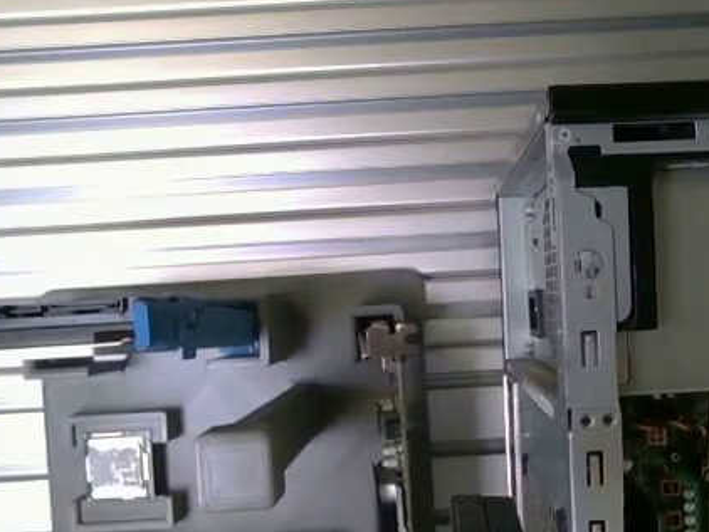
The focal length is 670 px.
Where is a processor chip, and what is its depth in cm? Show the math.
Position in the image: (116, 457)
Edges: (86, 466), (150, 466)
Size in the image = 150 − 86 = 64 px
Actual size ≈ 3.5 cm
Depth = focal length × actual size ÷ size in the image = 670 × 3.5 ÷ 64 = 36.6 cm
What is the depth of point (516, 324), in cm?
37.0
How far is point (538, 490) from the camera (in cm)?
27.2
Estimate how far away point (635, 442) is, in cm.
36.2
